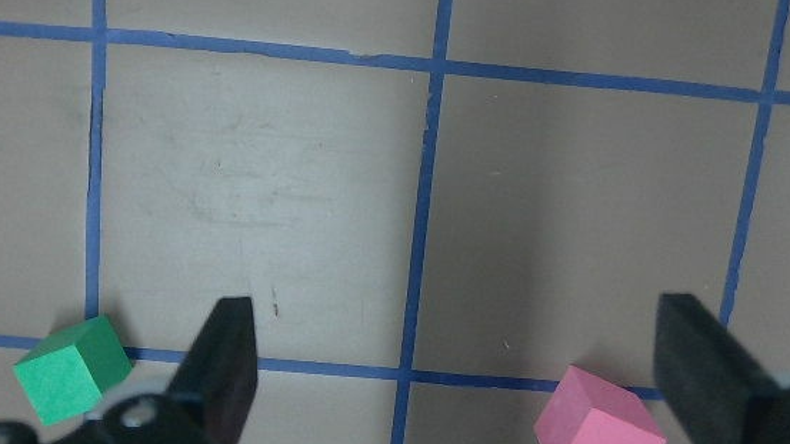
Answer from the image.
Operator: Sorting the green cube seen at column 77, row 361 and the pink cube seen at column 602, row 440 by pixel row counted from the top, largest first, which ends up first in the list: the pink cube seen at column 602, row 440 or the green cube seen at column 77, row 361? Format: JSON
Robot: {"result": "the pink cube"}
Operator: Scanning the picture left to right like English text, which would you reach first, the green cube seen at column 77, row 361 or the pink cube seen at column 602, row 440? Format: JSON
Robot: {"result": "the green cube"}
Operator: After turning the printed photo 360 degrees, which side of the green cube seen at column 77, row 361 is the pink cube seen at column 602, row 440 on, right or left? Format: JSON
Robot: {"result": "right"}
